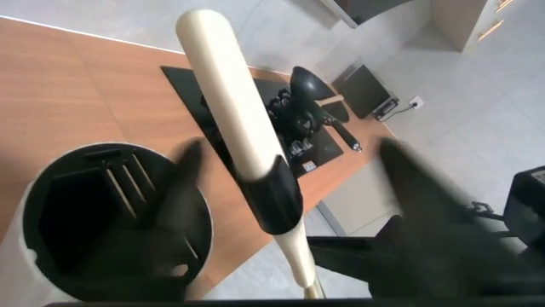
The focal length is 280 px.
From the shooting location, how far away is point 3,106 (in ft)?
1.132

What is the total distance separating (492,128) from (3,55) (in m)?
1.918

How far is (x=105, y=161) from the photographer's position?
0.723ft

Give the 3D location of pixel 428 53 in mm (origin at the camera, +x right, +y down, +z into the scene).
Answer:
(893, -587, 1565)

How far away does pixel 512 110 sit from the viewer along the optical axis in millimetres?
1440

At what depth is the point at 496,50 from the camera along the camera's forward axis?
1437mm

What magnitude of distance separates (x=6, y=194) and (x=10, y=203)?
14 millimetres

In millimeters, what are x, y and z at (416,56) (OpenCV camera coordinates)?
(839, -577, 1593)

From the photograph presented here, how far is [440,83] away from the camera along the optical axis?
1.558 meters

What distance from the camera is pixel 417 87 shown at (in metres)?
1.605

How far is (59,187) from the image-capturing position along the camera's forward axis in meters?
0.190

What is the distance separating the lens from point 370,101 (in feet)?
4.794

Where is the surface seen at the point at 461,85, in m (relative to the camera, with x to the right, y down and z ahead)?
(1.047, -0.391, 1.518)

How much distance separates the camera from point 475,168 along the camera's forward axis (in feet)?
5.066

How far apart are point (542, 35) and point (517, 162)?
2.124 feet
